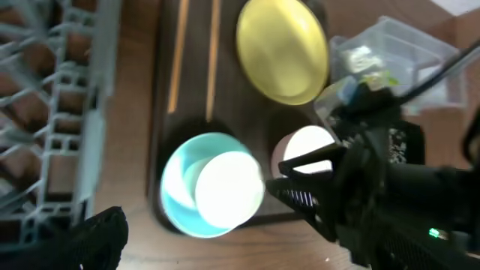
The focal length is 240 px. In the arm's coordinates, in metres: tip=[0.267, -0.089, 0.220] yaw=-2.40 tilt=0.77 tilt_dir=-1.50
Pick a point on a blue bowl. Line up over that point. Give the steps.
Blue bowl: pixel (208, 145)
Going straight down, the gripper lands at: (141, 182)
Offset right in the picture ≈ 0.065 m
Offset up in the picture ≈ 0.045 m
Picture right, in the arm's axes = (cos(yaw), sin(yaw)) = (cos(-2.40), sin(-2.40)) = (-0.737, -0.675)
Picture up, in the arm's axes = (-sin(yaw), cos(yaw)) = (0.675, -0.737)
Move = offset right · picture right + offset up · picture up = 0.065 · (-0.737, -0.675) + 0.045 · (0.675, -0.737) = (-0.018, -0.077) m
Goal = tip + move = (0.267, -0.089) + (-0.018, -0.077) = (0.249, -0.166) m
Distance to move = √((-0.018)² + (-0.077)²) = 0.079 m
Lined up to begin with (within 0.02 m)? 0.079 ≥ 0.02, so no
